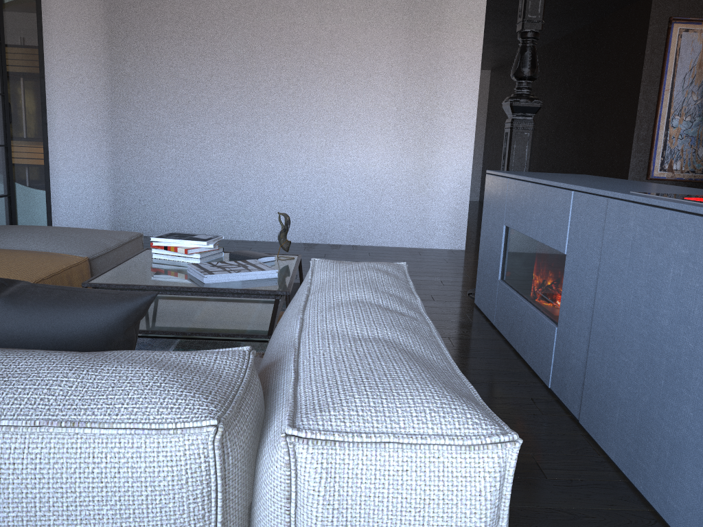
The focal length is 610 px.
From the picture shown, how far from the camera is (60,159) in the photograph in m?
5.65

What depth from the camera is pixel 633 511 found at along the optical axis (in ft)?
5.49

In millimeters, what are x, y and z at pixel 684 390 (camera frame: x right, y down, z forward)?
(848, 313, 1552)

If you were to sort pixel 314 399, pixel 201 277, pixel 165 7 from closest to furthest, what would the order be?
pixel 314 399 < pixel 201 277 < pixel 165 7

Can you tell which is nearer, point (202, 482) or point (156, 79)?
point (202, 482)

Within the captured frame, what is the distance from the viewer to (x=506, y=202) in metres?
3.21

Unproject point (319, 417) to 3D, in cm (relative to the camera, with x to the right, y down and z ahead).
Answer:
(-4, 17, 67)

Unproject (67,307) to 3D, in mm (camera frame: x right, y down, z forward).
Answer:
(-450, 64, 964)

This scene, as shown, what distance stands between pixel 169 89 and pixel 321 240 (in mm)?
1962

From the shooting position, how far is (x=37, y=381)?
2.38 ft

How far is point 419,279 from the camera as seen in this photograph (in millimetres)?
4484

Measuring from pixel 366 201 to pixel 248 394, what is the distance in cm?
509

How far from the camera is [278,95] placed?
559cm

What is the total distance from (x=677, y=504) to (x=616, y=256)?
29.7 inches

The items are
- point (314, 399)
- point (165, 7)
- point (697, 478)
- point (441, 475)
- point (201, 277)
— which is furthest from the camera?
point (165, 7)

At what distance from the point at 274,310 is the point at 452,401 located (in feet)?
5.35

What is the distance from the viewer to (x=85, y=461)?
0.66m

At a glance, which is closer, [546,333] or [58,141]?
[546,333]

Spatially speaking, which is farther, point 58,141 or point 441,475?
point 58,141

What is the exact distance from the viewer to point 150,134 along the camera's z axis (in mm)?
5627

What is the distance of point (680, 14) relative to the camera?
5537 millimetres

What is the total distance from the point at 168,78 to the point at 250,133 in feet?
2.88

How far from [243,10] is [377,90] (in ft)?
4.55
